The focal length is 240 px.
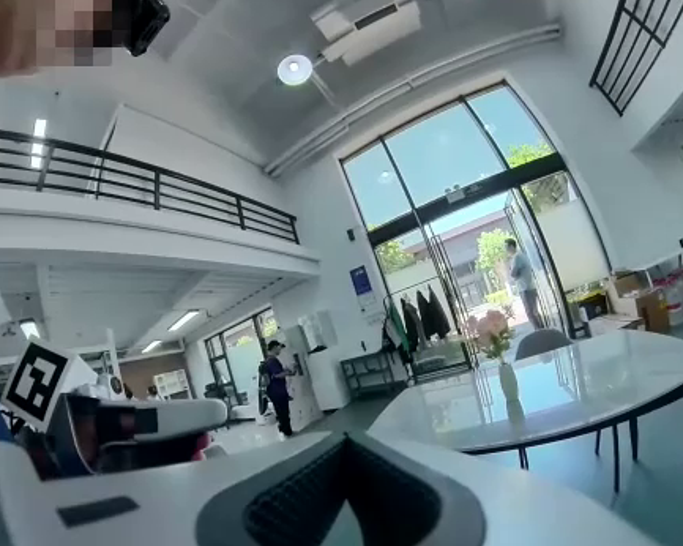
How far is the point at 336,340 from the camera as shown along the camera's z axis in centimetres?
414.8

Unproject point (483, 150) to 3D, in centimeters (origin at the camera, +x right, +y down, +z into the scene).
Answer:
(235.8, -215.9, 357.3)

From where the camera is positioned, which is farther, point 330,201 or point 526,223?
point 330,201

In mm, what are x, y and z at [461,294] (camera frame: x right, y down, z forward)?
(2004, 311, 3715)

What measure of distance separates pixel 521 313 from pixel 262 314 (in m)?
5.255

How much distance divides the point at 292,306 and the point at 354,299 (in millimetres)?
1363

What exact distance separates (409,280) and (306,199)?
8.413 ft

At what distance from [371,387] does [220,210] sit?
3.659 m

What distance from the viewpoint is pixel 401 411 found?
0.877 meters

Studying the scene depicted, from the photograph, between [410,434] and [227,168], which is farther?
[227,168]

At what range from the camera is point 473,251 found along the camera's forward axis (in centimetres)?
369.5

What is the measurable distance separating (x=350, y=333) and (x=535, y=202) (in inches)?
147.30

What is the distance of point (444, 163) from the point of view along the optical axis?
3898mm

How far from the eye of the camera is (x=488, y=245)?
11.820 feet

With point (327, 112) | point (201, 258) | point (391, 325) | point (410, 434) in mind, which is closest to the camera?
point (410, 434)

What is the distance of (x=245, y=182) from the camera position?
418.0 centimetres

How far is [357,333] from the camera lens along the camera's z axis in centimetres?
395.6

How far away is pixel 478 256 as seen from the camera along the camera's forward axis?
365.5cm

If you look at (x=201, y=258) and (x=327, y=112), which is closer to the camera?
(x=201, y=258)

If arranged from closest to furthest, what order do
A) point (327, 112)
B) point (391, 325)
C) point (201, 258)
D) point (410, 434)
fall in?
point (410, 434), point (201, 258), point (391, 325), point (327, 112)

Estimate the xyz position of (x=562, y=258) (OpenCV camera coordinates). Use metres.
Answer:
(3.311, -0.364, 2.841)

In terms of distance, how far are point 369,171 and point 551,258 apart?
11.467ft

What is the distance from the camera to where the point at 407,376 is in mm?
3494
